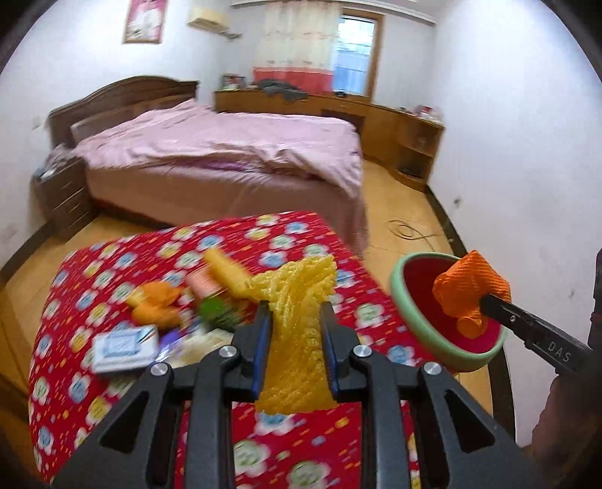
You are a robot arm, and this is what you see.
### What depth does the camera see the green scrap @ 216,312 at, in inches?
8.9 in

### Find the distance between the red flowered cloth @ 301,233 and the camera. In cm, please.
42.6 cm

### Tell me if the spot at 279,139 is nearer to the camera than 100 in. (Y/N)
Y

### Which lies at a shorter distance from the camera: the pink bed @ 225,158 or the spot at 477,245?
the pink bed @ 225,158

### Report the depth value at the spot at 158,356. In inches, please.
7.5 in

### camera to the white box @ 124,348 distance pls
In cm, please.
18.5 cm

